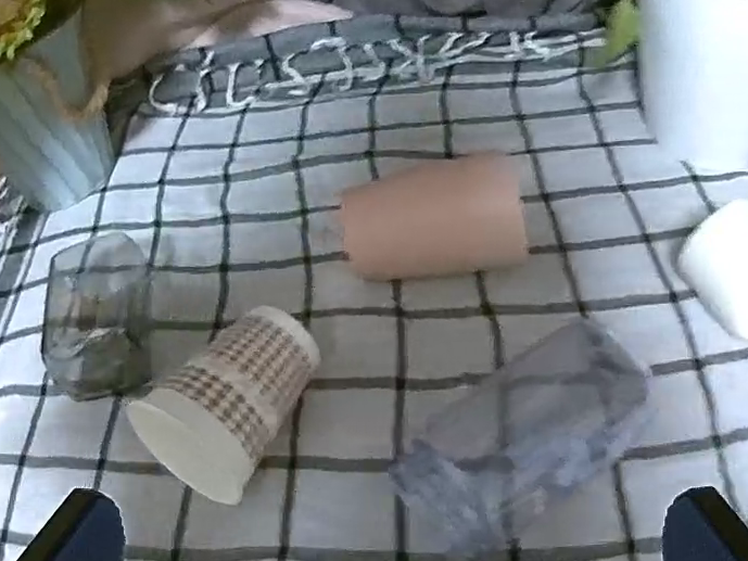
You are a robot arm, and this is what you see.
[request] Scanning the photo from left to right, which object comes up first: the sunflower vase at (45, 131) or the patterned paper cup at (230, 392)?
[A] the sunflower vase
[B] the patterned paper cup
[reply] A
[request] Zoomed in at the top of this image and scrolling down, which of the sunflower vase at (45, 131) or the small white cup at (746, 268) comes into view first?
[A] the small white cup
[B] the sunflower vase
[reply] B
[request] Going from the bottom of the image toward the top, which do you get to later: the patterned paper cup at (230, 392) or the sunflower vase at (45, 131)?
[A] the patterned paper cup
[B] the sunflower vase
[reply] B
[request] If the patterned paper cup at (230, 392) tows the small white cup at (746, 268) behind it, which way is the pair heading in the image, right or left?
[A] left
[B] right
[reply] A
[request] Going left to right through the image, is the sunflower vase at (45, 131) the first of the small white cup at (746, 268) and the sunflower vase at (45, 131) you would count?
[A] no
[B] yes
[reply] B
